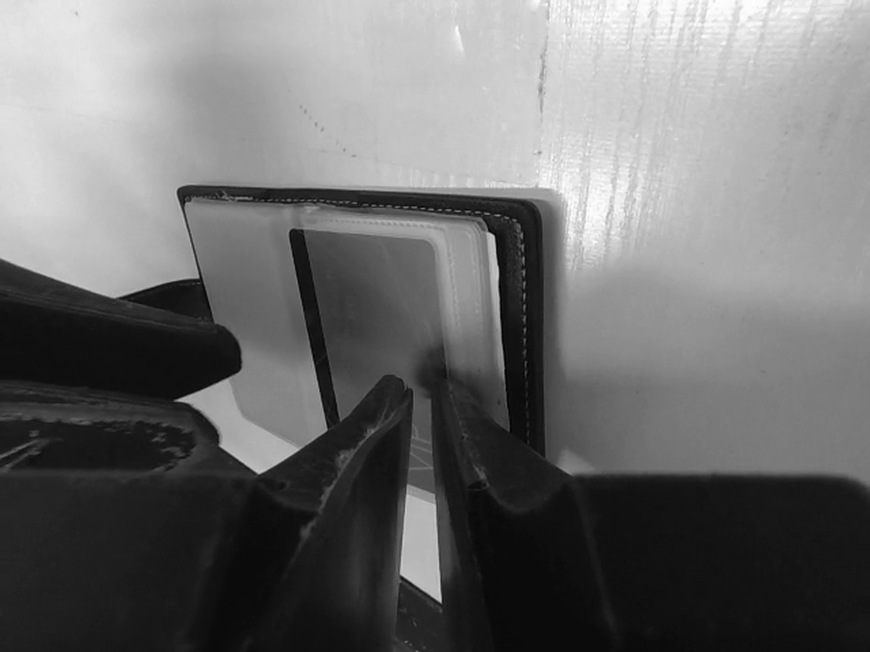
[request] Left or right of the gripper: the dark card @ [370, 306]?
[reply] Left.
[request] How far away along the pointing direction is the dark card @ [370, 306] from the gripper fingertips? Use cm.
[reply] 2.2 centimeters.
